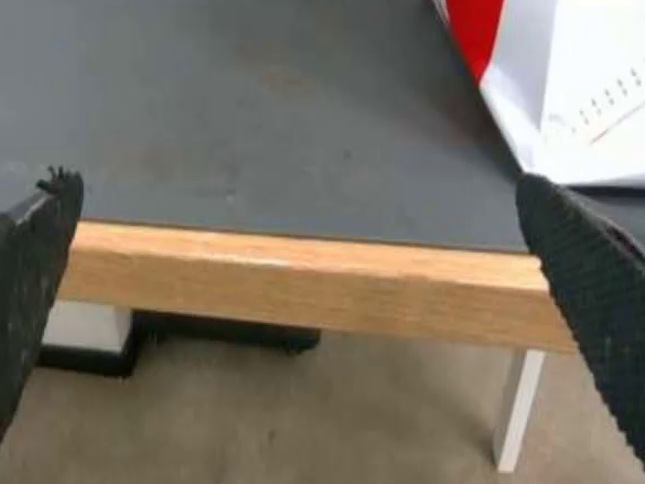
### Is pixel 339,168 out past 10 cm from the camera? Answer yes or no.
Yes.

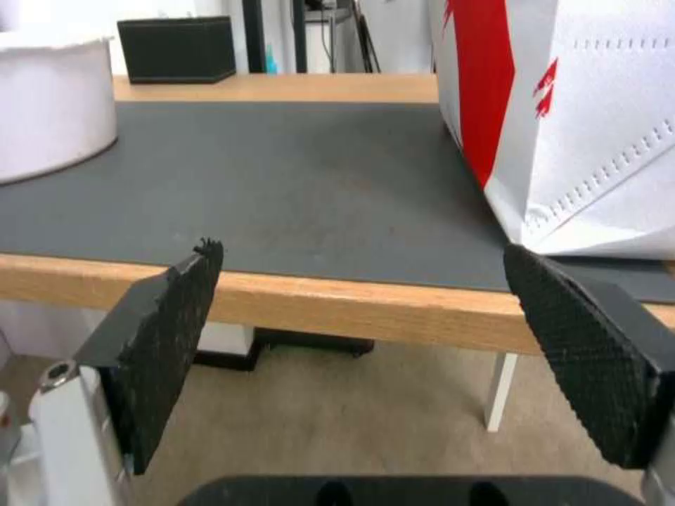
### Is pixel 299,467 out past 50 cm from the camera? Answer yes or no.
Yes.

